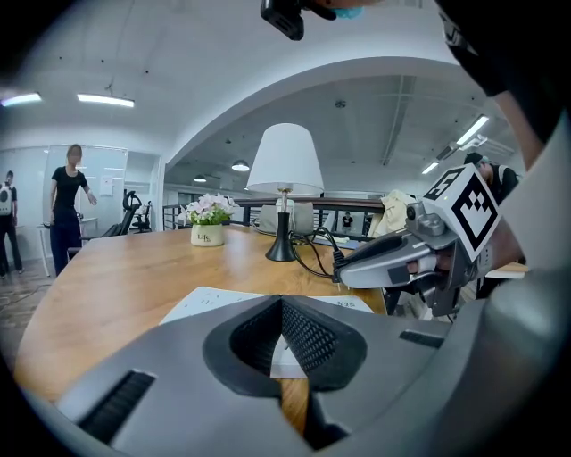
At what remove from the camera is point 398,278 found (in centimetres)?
10.5

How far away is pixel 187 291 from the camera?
18.5cm

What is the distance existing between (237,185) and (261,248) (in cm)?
586.3

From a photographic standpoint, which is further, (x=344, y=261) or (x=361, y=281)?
(x=344, y=261)

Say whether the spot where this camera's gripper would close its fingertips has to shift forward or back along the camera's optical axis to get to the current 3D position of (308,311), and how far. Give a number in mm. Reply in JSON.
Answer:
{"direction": "back", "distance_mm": 37}

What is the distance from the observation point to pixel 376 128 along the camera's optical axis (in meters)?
2.333

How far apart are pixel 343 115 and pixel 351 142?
1115 millimetres

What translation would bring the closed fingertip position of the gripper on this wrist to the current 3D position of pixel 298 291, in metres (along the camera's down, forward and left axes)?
(0.055, 0.110, -0.017)

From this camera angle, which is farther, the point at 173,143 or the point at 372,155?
the point at 372,155

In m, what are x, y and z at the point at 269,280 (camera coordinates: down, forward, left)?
(0.103, 0.255, 0.028)

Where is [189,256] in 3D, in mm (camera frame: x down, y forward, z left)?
(80, 338, 271)

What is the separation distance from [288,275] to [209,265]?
0.635 ft

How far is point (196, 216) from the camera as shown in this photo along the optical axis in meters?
0.386

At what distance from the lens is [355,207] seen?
743 millimetres

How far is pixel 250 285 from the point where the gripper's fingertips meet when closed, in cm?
15.0

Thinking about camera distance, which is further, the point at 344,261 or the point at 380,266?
the point at 344,261

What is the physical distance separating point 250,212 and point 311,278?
1.073 m

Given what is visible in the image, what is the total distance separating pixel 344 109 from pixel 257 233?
304.2 centimetres

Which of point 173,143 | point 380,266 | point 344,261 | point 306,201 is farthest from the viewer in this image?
point 173,143

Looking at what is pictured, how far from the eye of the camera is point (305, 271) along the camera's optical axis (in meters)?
0.303

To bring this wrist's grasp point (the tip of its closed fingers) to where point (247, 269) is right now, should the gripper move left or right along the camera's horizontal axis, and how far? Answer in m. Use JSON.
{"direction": "left", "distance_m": 0.093}

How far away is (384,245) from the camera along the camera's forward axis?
158mm

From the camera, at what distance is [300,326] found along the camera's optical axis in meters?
0.074

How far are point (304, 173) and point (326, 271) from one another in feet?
0.761

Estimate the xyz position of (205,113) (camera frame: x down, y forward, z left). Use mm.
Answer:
(-1944, 1666, 1320)

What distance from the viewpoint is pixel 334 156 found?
408.6 cm

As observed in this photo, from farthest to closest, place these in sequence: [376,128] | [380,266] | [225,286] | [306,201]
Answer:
[376,128]
[306,201]
[225,286]
[380,266]
